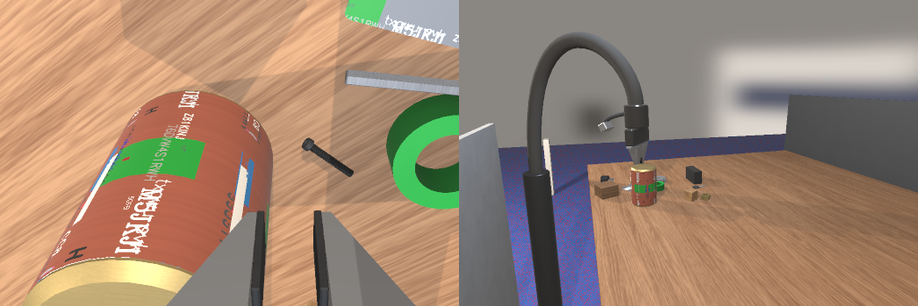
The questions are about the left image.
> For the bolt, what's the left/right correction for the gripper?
1.9 centimeters right
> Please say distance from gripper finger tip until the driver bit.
Roughly 10.3 centimeters
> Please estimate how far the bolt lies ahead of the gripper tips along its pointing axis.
Roughly 8.7 centimeters
